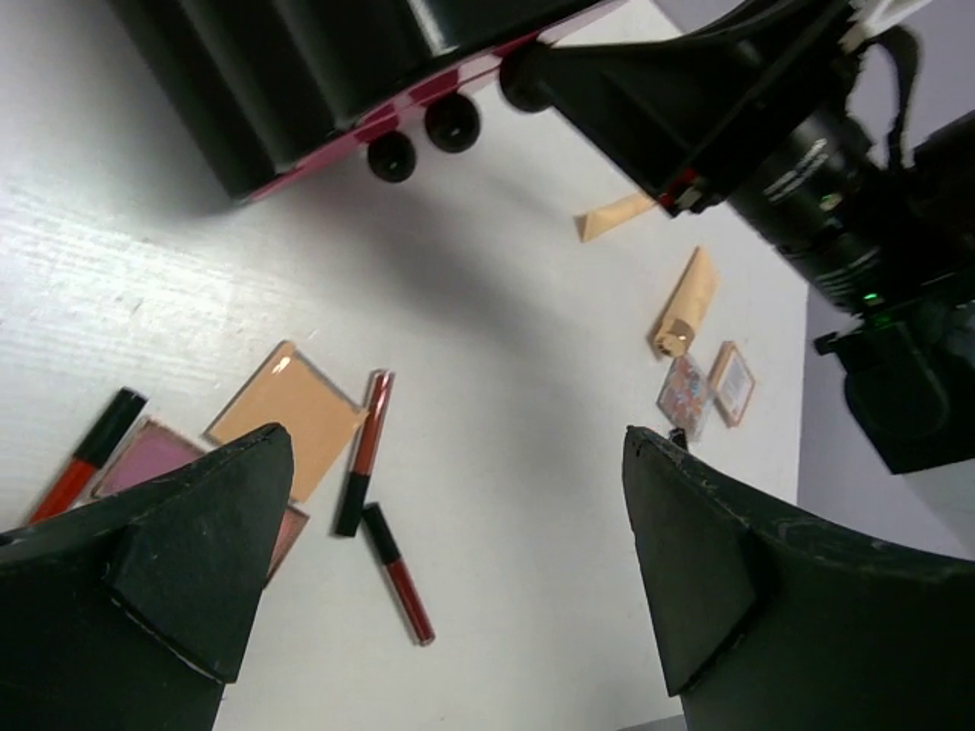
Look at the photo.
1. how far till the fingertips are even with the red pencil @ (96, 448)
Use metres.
~0.064 m
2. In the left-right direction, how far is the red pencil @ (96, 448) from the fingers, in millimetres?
172 mm left
